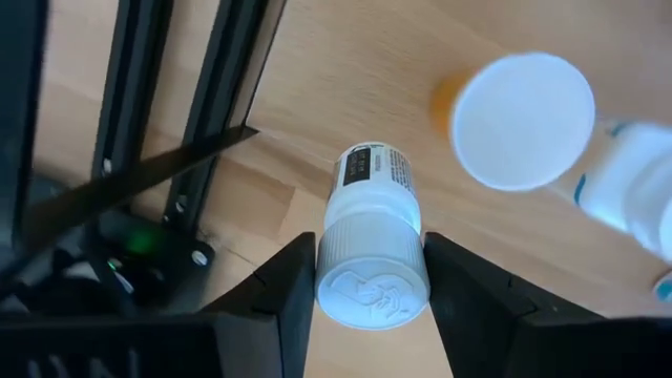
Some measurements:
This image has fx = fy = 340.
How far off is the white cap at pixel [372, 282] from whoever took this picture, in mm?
About 94 millimetres from the camera.
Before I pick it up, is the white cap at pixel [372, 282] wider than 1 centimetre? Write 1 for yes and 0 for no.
1
